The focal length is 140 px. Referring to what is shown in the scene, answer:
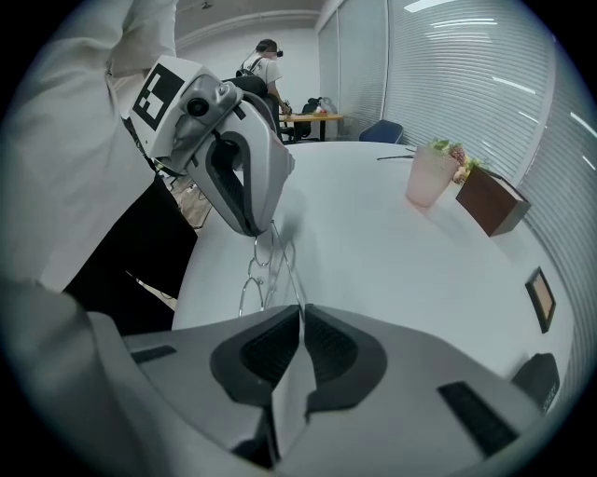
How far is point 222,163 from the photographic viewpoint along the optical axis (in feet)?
0.399

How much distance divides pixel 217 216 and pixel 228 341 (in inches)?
9.19

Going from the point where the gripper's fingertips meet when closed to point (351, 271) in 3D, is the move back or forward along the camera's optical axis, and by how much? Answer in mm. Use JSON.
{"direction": "forward", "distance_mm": 48}

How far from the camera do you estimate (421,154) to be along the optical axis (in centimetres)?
17.4

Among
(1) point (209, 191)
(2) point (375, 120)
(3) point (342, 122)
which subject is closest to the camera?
(1) point (209, 191)

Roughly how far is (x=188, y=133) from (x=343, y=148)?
48.2 cm

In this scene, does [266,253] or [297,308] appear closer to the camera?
[297,308]

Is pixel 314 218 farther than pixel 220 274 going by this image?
Yes

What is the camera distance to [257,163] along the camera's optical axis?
10.2 centimetres

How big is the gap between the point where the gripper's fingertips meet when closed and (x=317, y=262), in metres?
0.068

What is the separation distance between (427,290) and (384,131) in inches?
47.49

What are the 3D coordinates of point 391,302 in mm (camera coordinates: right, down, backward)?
(93, 69, -126)

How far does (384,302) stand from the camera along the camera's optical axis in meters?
0.127

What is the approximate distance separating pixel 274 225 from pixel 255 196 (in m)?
0.099

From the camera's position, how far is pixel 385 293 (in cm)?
13.3

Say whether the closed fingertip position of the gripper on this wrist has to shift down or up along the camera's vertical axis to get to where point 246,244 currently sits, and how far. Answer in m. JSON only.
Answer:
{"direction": "up", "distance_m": 0.043}

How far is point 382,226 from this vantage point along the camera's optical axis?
0.196 meters

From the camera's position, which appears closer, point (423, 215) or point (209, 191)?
point (209, 191)

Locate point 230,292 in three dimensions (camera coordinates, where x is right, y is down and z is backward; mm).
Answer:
(-81, 63, -145)

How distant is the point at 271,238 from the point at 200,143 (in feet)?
0.461

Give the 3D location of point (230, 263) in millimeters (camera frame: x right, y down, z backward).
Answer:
(-92, 34, -169)

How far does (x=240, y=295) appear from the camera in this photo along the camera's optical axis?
0.466 ft

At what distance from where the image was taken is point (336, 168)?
1.084ft

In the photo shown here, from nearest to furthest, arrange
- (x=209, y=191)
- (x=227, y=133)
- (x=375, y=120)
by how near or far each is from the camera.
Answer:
(x=227, y=133) → (x=209, y=191) → (x=375, y=120)

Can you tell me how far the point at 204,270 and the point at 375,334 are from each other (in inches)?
7.75

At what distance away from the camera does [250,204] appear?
0.371 feet

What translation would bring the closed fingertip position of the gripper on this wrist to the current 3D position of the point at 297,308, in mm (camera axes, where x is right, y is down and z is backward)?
(3, 7, -3)
